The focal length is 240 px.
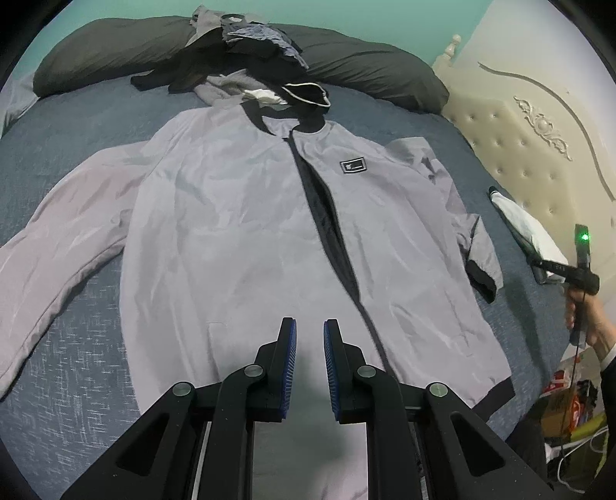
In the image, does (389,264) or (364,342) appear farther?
(389,264)

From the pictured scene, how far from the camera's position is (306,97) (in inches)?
20.22

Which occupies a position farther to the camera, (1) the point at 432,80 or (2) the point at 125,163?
(1) the point at 432,80

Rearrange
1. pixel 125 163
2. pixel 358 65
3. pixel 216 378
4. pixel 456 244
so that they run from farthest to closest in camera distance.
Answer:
pixel 358 65
pixel 456 244
pixel 125 163
pixel 216 378

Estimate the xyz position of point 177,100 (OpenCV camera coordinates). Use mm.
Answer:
(-303, -370, 389)

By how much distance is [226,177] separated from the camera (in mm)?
280

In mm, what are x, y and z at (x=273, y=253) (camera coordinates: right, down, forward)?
(-39, -9, 259)

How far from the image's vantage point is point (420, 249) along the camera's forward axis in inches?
13.50

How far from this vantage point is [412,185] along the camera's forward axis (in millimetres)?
370

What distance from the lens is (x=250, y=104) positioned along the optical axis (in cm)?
38.9

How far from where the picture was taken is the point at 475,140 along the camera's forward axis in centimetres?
82.9

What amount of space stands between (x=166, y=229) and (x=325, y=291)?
181 millimetres

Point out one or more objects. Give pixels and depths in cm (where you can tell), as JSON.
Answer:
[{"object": "cream tufted headboard", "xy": [539, 127]}, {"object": "light grey zip jacket", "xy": [231, 231], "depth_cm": 24.8}, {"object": "long dark pillow", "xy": [370, 65], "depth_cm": 67.4}]

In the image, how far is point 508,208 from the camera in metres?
0.574

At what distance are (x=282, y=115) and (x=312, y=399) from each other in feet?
1.676

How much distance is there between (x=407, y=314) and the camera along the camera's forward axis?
0.909ft

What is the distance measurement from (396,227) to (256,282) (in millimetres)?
231

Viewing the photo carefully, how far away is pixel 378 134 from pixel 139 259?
0.635m
